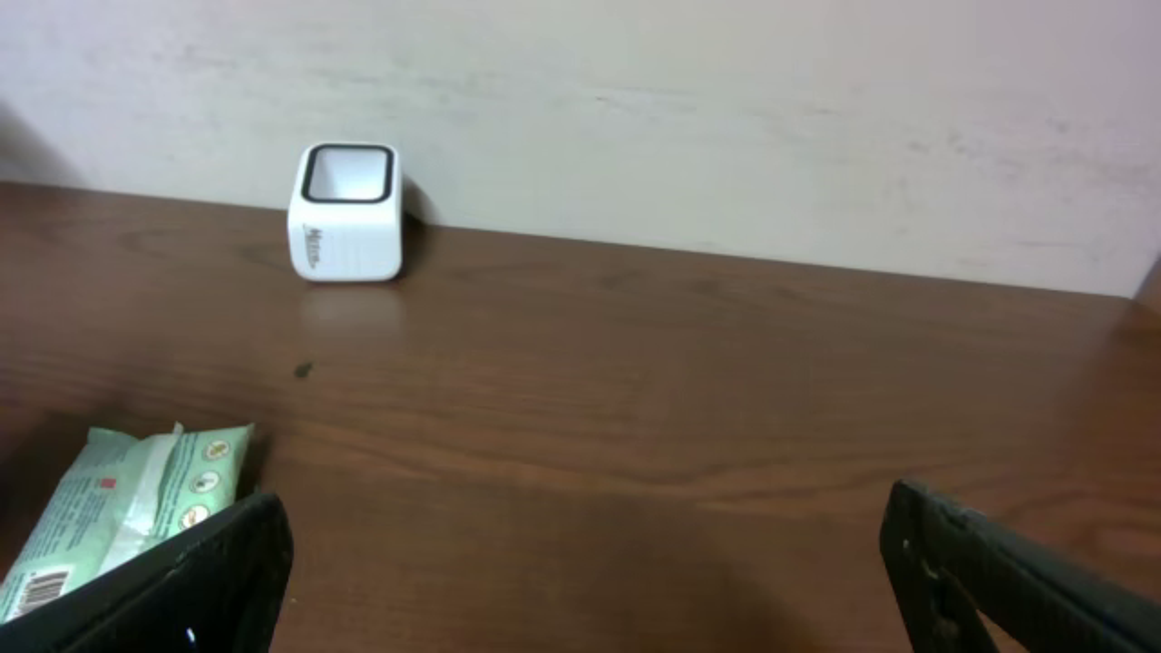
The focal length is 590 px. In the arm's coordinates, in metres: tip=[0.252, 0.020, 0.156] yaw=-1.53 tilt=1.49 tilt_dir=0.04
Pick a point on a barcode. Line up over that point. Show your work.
Barcode: at (46, 586)
Spot straight below the gripper: below the image
Offset right in the image ≈ -0.202 m
Offset up in the image ≈ 0.083 m
Image right, in the arm's axes = (cos(yaw), sin(yaw)) = (cos(-1.53), sin(-1.53)) = (0.041, -0.999)
Image up, in the arm's axes = (-sin(yaw), cos(yaw)) = (0.999, 0.041)
Move = offset right * image right + offset up * image up = -0.202 * (0.041, -0.999) + 0.083 * (0.999, 0.041) = (0.075, 0.205) m
Target = tip + move = (0.252, 0.020) + (0.075, 0.205) = (0.327, 0.225) m
Distance to move = sqrt(0.075^2 + 0.205^2) = 0.218 m
Lined up before the move (within 0.02 m)? 0.218 >= 0.02, so no
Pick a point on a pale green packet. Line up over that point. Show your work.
Pale green packet: at (147, 487)
Spot straight below the gripper: below the image
Offset right in the image ≈ -0.188 m
Offset up in the image ≈ 0.128 m
Image right, in the arm's axes = (cos(yaw), sin(yaw)) = (cos(-1.53), sin(-1.53)) = (0.041, -0.999)
Image up, in the arm's axes = (-sin(yaw), cos(yaw)) = (0.999, 0.041)
Move = offset right * image right + offset up * image up = -0.188 * (0.041, -0.999) + 0.128 * (0.999, 0.041) = (0.120, 0.193) m
Target = tip + move = (0.252, 0.020) + (0.120, 0.193) = (0.372, 0.213) m
Distance to move = sqrt(0.120^2 + 0.193^2) = 0.227 m
Lined up before the move (within 0.02 m)? 0.227 >= 0.02, so no
